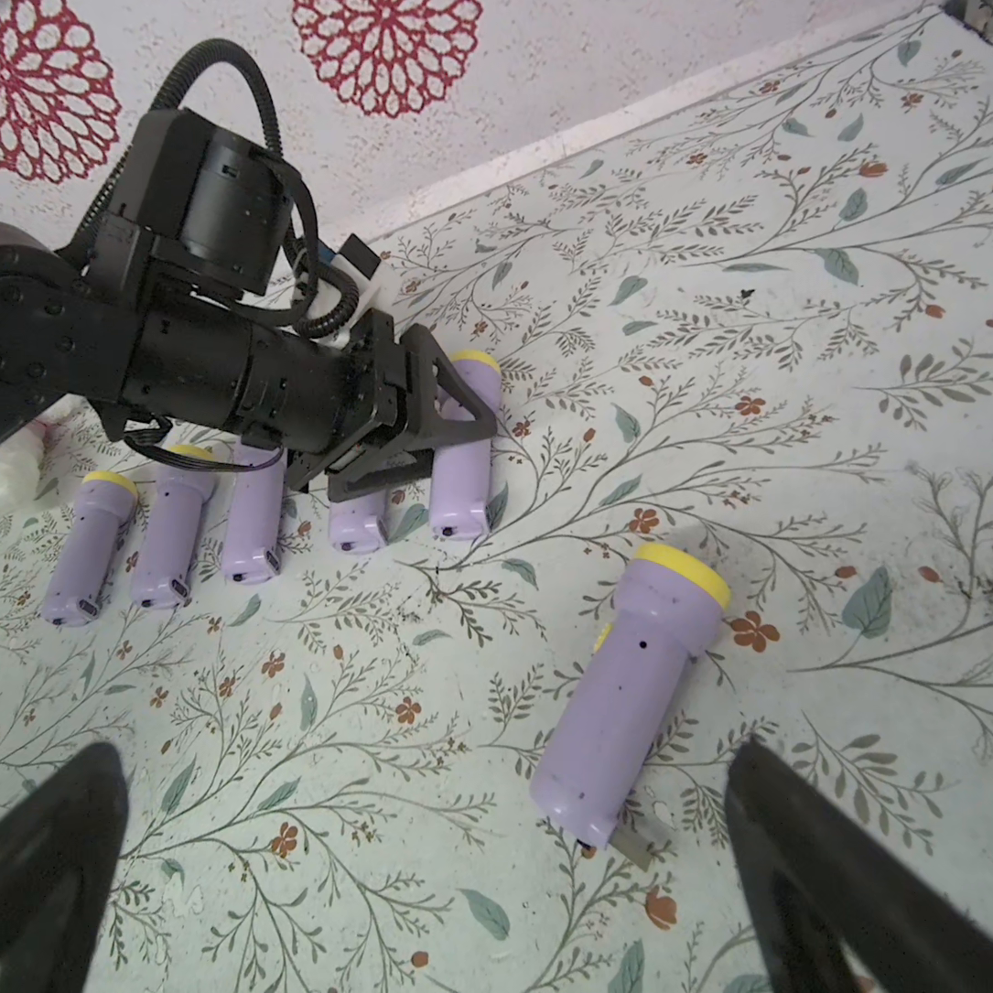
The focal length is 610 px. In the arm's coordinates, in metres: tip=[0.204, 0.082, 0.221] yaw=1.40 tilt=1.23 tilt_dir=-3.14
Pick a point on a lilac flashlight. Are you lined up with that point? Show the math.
Lilac flashlight: at (181, 488)
Where the gripper would land, going straight down: (670, 928)
Gap right in the picture ≈ -0.307 m
Gap up in the picture ≈ 0.271 m
Picture right, in the arm's axes = (cos(yaw), sin(yaw)) = (cos(1.40), sin(1.40)) = (0.170, 0.985)
Picture up, in the arm's axes = (-sin(yaw), cos(yaw)) = (-0.985, 0.170)
Move = gap right * picture right + gap up * picture up = -0.307 * (0.170, 0.985) + 0.271 * (-0.985, 0.170) = (-0.319, -0.256) m
Goal = tip + move = (0.204, 0.082) + (-0.319, -0.256) = (-0.115, -0.174) m
Distance to move = sqrt((-0.319)^2 + (-0.256)^2) = 0.409 m
Lined up (within 0.02 m)? 0.409 >= 0.02, so no
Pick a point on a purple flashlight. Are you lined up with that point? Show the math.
Purple flashlight: at (254, 515)
Where the gripper would land, going straight down: (670, 928)
Gap right in the picture ≈ -0.229 m
Gap up in the picture ≈ 0.226 m
Picture right, in the arm's axes = (cos(yaw), sin(yaw)) = (cos(1.40), sin(1.40)) = (0.170, 0.985)
Picture up, in the arm's axes = (-sin(yaw), cos(yaw)) = (-0.985, 0.170)
Move = gap right * picture right + gap up * picture up = -0.229 * (0.170, 0.985) + 0.226 * (-0.985, 0.170) = (-0.262, -0.187) m
Goal = tip + move = (0.204, 0.082) + (-0.262, -0.187) = (-0.058, -0.105) m
Distance to move = sqrt((-0.262)^2 + (-0.187)^2) = 0.322 m
Lined up (within 0.02 m)? 0.322 >= 0.02, so no
